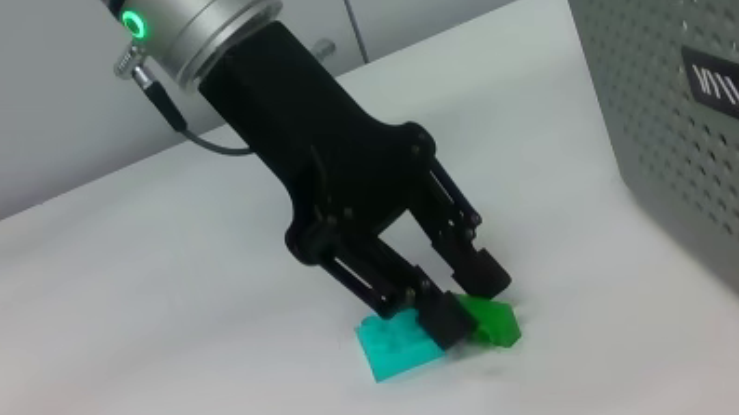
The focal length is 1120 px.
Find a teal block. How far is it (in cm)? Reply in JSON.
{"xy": [399, 345], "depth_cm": 48.0}
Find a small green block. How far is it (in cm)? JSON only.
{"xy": [497, 326], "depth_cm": 46.9}
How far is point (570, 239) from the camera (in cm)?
52.7
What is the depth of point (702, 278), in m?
0.465
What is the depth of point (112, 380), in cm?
55.1
